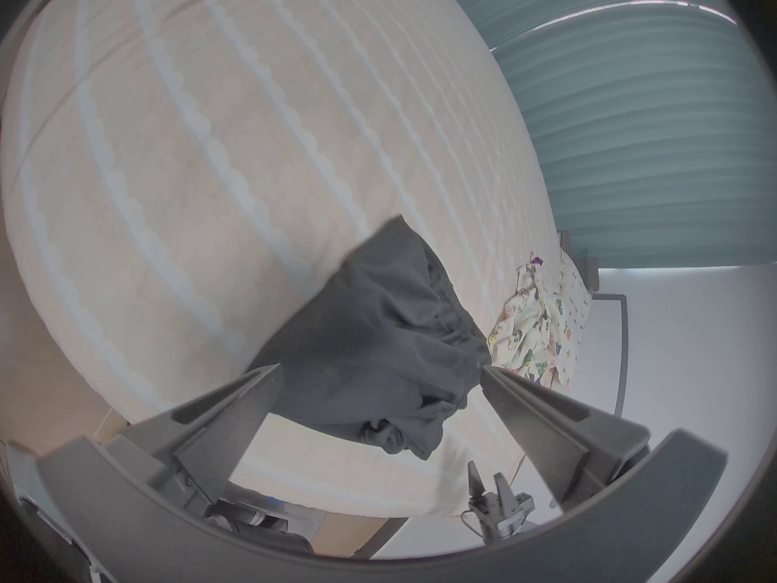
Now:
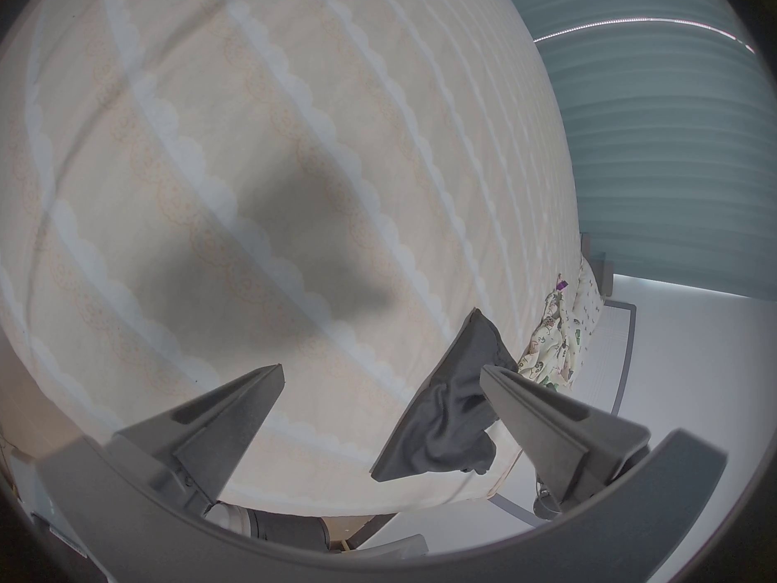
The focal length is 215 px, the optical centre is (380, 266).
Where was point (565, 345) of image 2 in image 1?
[546, 316]
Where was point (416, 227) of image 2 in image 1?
[319, 121]
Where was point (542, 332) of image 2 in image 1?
[516, 301]
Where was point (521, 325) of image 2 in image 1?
[485, 284]
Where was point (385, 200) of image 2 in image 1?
[289, 97]
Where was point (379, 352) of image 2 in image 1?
[273, 217]
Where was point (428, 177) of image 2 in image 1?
[334, 92]
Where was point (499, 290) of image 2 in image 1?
[439, 219]
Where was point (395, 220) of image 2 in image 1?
[296, 111]
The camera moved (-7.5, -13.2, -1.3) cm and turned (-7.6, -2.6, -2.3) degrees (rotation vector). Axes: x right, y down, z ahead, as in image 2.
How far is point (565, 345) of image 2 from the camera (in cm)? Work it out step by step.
In image 1: (546, 316)
Lens distortion: too large to triangulate
Depth ~ 44.6 cm
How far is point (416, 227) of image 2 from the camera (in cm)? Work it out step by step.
In image 1: (319, 121)
Lens distortion: too large to triangulate
Depth ~ 17.3 cm
